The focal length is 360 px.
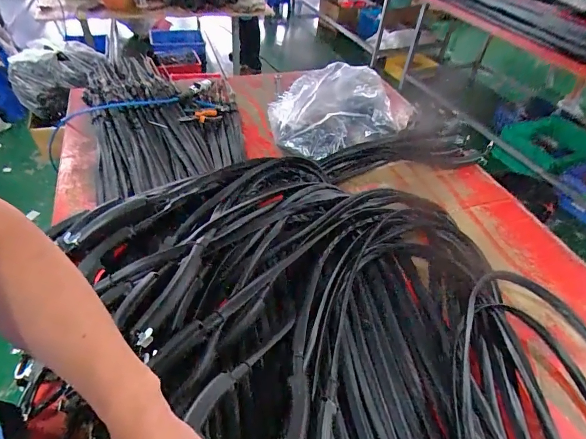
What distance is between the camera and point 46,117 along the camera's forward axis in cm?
142.6

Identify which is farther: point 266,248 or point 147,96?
point 147,96

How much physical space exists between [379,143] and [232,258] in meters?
0.639

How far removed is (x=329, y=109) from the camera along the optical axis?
1.185 meters

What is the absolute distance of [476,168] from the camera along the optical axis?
3.845ft

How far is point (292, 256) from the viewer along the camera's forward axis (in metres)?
0.745

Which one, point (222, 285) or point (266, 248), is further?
point (266, 248)

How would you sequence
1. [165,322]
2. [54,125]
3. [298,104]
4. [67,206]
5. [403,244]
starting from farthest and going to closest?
[54,125] → [298,104] → [67,206] → [403,244] → [165,322]

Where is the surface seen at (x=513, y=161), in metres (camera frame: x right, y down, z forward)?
(1.522, -0.399, 2.483)

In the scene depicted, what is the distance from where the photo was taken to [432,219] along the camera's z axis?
893mm

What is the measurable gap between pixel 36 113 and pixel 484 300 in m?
1.694

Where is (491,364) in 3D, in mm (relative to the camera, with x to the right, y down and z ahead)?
(365, 268, 663)

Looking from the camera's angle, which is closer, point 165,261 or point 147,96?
point 165,261

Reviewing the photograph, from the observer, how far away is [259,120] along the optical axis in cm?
121.5

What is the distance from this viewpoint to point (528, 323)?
2.480ft

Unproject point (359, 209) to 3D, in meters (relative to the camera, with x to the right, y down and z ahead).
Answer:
(0.161, -0.024, 0.878)

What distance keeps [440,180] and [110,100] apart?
3.443ft

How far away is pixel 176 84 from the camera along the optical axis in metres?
1.290

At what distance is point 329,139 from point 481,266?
1.801 feet

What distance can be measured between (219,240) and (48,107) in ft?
3.870

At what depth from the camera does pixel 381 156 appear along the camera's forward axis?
110.2cm

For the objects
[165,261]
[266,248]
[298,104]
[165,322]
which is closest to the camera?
[165,322]

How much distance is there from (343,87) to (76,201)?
88.5 centimetres
